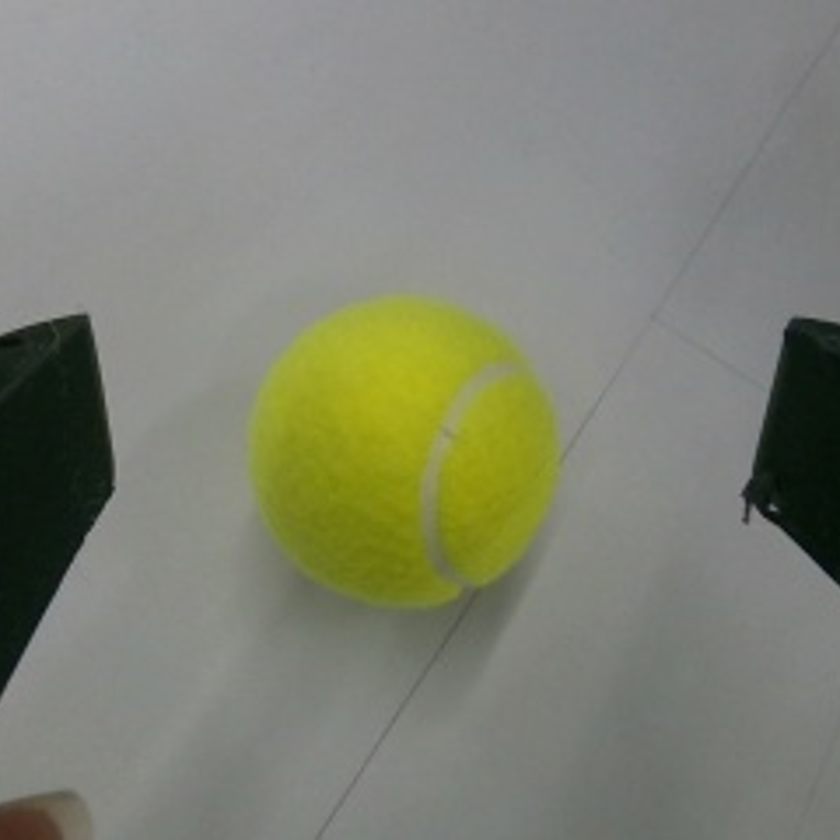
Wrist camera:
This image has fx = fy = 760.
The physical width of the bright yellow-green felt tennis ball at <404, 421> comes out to 2.4 inches.
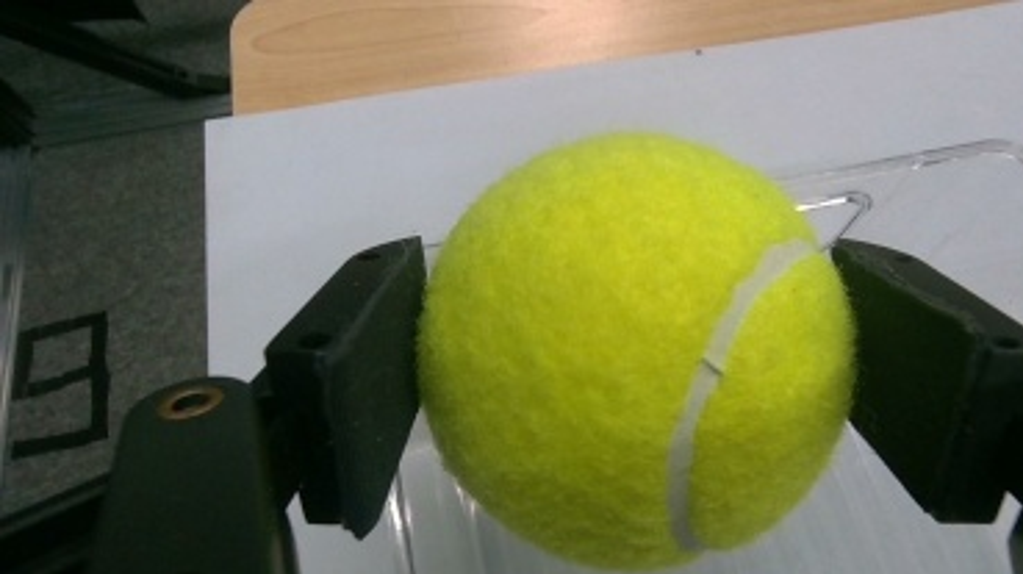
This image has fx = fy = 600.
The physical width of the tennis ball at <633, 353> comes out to 2.6 inches.
